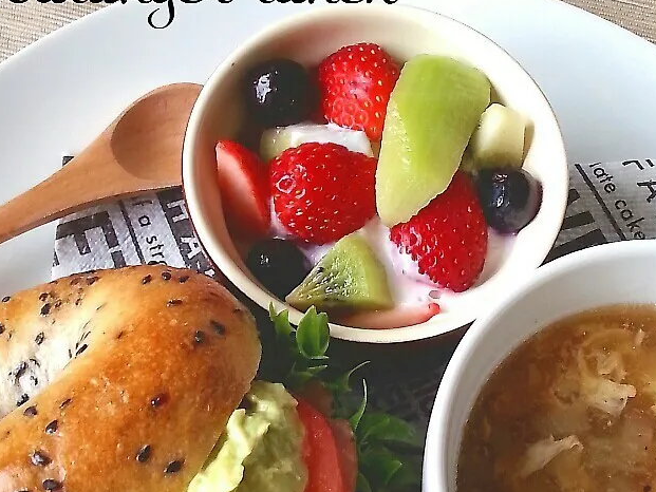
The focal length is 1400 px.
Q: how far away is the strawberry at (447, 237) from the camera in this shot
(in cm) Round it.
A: 34 centimetres.
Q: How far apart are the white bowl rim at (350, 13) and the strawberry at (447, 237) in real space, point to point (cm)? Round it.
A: 6 centimetres.
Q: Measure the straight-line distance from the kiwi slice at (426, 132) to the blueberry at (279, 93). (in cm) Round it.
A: 4 centimetres.
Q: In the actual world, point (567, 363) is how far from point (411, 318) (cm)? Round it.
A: 5 centimetres.
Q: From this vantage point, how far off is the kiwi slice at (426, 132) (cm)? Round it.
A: 34 centimetres.
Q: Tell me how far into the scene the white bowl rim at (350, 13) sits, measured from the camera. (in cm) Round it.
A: 35 centimetres.
